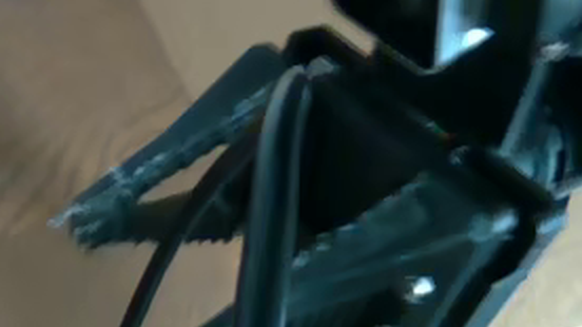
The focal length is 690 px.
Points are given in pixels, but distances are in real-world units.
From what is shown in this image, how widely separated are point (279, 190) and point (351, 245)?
0.083 meters

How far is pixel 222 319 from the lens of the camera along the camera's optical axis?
165mm

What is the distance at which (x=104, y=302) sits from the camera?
0.564 metres

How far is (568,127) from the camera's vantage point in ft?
0.832

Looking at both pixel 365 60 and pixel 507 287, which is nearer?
pixel 507 287

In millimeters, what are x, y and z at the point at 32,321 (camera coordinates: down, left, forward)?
(115, 189, 473)

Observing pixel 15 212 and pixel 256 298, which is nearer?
pixel 256 298

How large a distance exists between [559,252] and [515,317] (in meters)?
0.105

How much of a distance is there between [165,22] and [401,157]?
0.810 metres

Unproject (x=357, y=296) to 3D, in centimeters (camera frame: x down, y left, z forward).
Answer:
(3.4, -1.6, 17.5)

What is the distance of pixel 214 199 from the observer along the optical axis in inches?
8.44

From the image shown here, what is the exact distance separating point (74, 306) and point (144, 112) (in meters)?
0.338

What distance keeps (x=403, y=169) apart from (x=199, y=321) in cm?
56.6

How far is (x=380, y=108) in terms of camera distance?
0.200m

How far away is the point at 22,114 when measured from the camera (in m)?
0.577

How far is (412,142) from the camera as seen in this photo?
0.190m

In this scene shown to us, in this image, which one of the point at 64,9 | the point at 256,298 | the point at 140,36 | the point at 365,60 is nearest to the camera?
the point at 256,298

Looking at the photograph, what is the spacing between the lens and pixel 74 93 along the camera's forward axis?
0.680 m

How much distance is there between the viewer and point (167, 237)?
0.206 m

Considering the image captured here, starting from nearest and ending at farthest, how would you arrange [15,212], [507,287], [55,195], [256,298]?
[256,298], [507,287], [15,212], [55,195]

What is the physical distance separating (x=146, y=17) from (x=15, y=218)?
0.503 meters

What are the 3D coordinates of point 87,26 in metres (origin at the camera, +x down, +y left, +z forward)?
(-0.154, 0.231, 0.772)

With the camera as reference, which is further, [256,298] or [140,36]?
[140,36]
